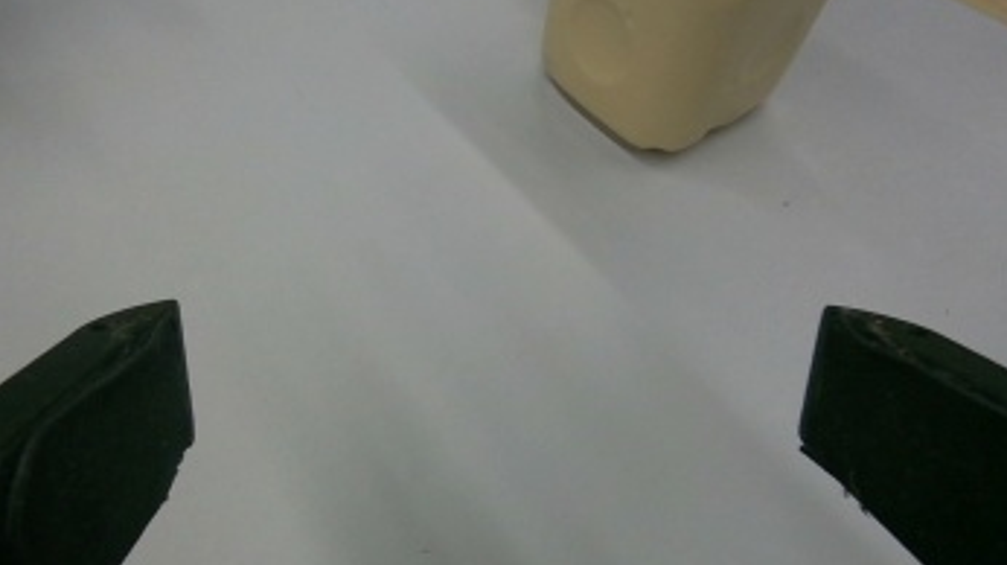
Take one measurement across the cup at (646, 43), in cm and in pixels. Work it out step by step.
Physical size ≈ 9.6 cm
Endpoints: (545, 43), (801, 43)
Size in the image = 801 − 545 = 256 px
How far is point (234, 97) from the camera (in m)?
0.28
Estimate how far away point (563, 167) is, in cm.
25.6
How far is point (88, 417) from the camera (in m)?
0.06
